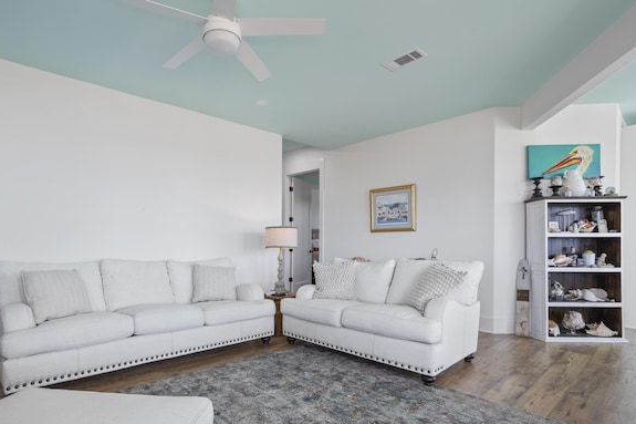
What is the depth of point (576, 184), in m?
3.847
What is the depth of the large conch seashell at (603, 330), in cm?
380.9
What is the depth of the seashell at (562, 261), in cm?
387.1
